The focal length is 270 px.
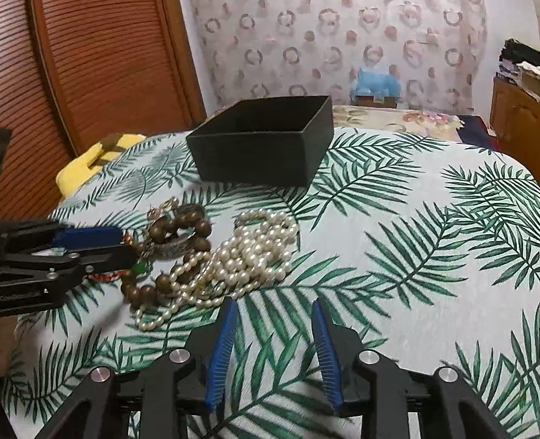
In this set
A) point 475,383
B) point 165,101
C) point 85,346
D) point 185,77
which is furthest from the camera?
point 185,77

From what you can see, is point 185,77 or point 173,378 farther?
point 185,77

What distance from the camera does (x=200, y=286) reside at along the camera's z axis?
0.173 metres

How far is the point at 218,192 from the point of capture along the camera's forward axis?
27.2 centimetres

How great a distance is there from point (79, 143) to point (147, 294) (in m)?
0.953

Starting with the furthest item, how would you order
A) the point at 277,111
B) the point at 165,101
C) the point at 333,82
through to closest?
the point at 333,82
the point at 165,101
the point at 277,111

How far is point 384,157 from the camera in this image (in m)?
0.274

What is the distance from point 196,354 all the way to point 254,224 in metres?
0.150

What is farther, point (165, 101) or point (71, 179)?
point (165, 101)

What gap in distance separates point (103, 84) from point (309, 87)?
1.588 m

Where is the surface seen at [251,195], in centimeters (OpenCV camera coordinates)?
(-1.8, -2.3, 25.5)

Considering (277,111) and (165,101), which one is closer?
(277,111)

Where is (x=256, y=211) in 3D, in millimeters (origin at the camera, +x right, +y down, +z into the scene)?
(-12, -6, 226)

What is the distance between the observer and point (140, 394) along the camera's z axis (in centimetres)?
6.1

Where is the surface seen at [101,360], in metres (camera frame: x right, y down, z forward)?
(-0.118, 0.095, 0.140)

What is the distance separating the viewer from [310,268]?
176mm

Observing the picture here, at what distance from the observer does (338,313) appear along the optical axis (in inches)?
5.74

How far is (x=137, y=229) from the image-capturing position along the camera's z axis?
250mm

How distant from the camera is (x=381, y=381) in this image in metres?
0.061

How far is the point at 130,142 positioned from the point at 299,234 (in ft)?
2.476

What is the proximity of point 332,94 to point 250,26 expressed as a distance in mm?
883

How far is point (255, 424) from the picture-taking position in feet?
0.339
